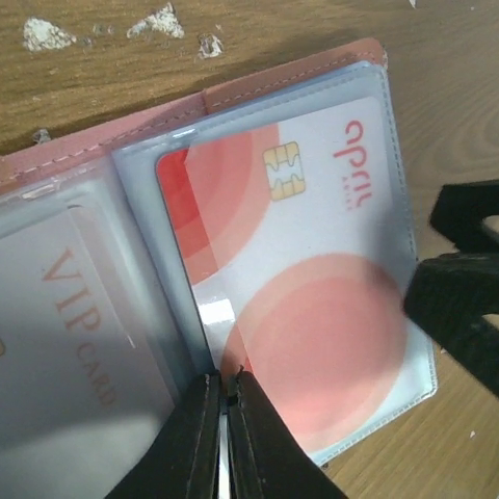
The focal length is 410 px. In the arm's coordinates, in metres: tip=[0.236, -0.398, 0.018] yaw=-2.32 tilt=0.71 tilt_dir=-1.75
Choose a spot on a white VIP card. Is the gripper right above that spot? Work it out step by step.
White VIP card: pixel (23, 389)
Spot straight below the gripper: (222, 400)
Offset right in the picture ≈ -0.042 m
Offset up in the picture ≈ 0.014 m
Picture right, in the arm's axes = (cos(yaw), sin(yaw)) = (cos(-2.32), sin(-2.32)) = (-0.681, -0.732)
Picture up, in the arm's axes = (-sin(yaw), cos(yaw)) = (0.732, -0.681)
Move = offset right · picture right + offset up · picture up = -0.042 · (-0.681, -0.732) + 0.014 · (0.732, -0.681) = (0.039, 0.021) m
Target = tip + move = (0.236, -0.398) + (0.039, 0.021) = (0.275, -0.377) m
Length of the move = √(0.039² + 0.021²) = 0.044 m
Lined up (within 0.02 m)? 0.044 ≥ 0.02, so no
